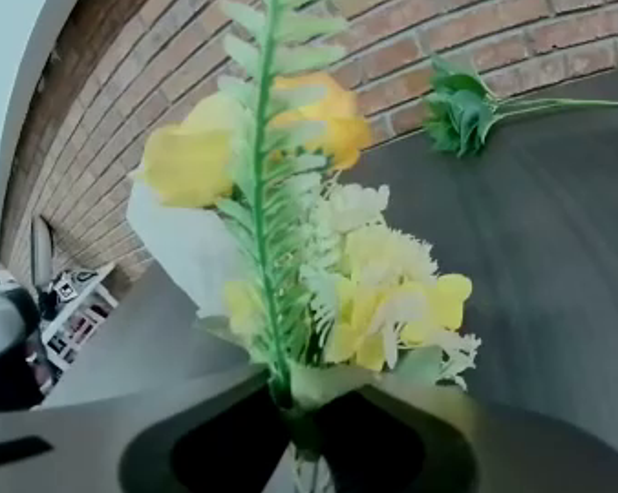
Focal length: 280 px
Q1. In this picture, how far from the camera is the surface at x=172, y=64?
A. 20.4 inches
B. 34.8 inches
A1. A.

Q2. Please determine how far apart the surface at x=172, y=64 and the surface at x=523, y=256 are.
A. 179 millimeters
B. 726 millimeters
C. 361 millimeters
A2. B.

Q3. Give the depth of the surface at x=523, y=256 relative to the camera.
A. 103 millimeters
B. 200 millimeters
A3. B.

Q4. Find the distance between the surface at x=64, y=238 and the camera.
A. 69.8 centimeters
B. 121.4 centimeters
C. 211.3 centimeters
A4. B.

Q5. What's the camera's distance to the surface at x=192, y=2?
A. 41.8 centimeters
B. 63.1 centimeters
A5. A.

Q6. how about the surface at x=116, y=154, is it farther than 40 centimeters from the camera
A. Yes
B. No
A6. A.

